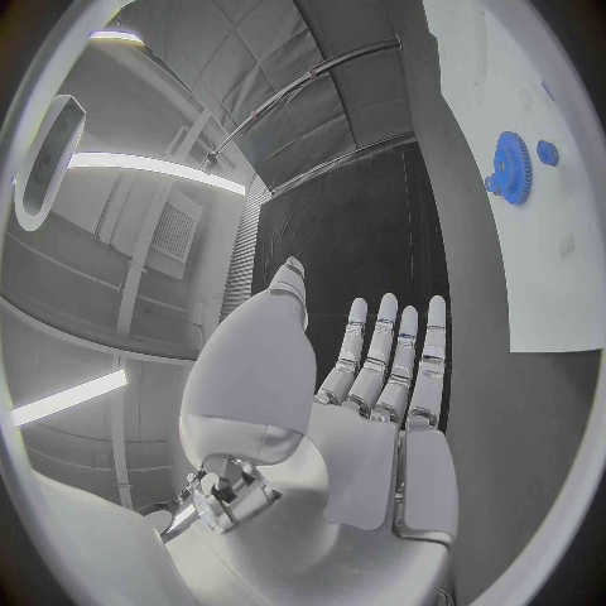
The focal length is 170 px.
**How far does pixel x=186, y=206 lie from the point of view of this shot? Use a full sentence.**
The range from the camera to pixel x=186, y=206 is 168.7 centimetres.

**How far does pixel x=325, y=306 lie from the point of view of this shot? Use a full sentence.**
The range from the camera to pixel x=325, y=306 is 94.4 centimetres.

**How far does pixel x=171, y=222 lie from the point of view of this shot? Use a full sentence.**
The range from the camera to pixel x=171, y=222 is 154.2 centimetres.

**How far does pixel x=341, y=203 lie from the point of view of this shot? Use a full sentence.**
The range from the camera to pixel x=341, y=203 is 94.8 centimetres.

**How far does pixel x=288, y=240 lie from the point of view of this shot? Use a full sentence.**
The range from the camera to pixel x=288, y=240 is 118.6 centimetres.

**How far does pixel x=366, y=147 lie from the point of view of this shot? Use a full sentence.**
The range from the camera to pixel x=366, y=147 is 87.5 centimetres.

